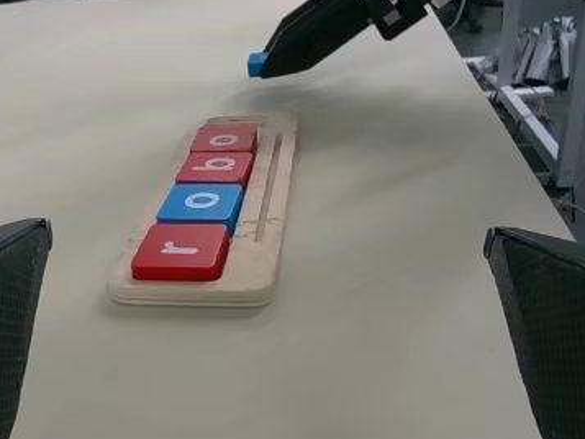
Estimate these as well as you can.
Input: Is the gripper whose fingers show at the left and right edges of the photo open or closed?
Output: It is open, with its two fingers spread wide apart.
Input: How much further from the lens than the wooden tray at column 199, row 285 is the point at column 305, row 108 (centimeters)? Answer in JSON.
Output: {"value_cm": 16}
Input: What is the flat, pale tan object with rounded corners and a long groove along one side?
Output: It is a wooden tray for holding letter tiles.
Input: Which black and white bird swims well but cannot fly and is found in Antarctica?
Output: That bird is the penguin.
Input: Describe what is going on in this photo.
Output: A light wooden tray on a pale tabletop holds a row of red and blue tiles with the white letters r, o, b and o. Another black gripper reaches in from the top with a small blue piece at its tip, while two dark gripper fingers show at the left and right edges. Some metal framing and clutter can be seen beyond the table at the upper right.
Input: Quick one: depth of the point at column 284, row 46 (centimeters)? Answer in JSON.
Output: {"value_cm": 38}
